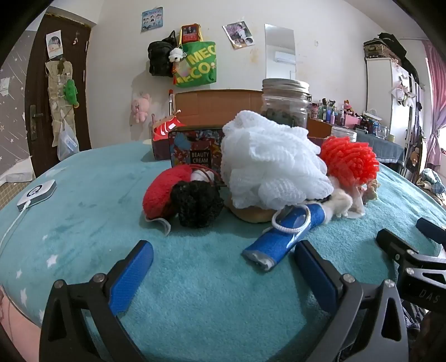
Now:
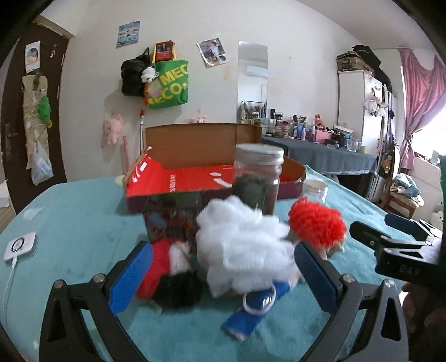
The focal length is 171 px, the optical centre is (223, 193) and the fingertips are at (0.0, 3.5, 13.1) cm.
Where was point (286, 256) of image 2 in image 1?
[319, 170]
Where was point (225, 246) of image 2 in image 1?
[251, 135]
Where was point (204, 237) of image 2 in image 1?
[229, 139]
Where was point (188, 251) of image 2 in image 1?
[212, 177]
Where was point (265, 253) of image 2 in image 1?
[296, 152]
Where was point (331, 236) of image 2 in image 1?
[364, 170]
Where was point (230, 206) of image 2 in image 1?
[257, 114]
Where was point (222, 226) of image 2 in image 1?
[248, 128]
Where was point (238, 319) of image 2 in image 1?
[264, 242]
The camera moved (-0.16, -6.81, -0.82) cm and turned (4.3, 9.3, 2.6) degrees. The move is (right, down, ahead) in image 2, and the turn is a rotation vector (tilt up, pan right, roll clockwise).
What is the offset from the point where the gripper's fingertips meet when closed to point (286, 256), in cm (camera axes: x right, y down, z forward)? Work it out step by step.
Same point in image 1: (319, 170)
Lens distortion: too large to triangulate
Estimated depth ≈ 13.8 cm
Right of the camera ≈ 5.6 cm
Down from the camera ≈ 5.7 cm
Offset = (right, down, depth) - fingertips = (5.6, 5.7, 13.8) - (0.0, 3.5, 13.1) = (5.6, 2.2, 0.7) cm
Between the fingers? no
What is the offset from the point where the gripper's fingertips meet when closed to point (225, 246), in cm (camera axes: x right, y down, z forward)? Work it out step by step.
Same point in image 1: (251, 135)
Lens distortion: small
Corrected for the turn = (251, 135) rotated by (-4.3, -9.3, -2.6) degrees = (220, 149)
Disparity in y = 149 - 246 = -97 px
Pixels from centre = 149 - 193 = -44 px
Depth = (focal length × move down - pixels from centre × move ahead) / disparity = (171 × (-6.81) - (-44) × (-0.82)) / (-97) = (-1164.51 - 36.08) / (-97) = -1200.59 / (-97) = 12.4 cm
Right of the camera ≈ 0.1 cm
Down from the camera ≈ 4.0 cm
Offset = (right, down, depth) - fingertips = (0.1, 4.0, 12.4) - (0.0, 3.5, 13.1) = (0.1, 0.5, -0.7) cm
Between the fingers? yes
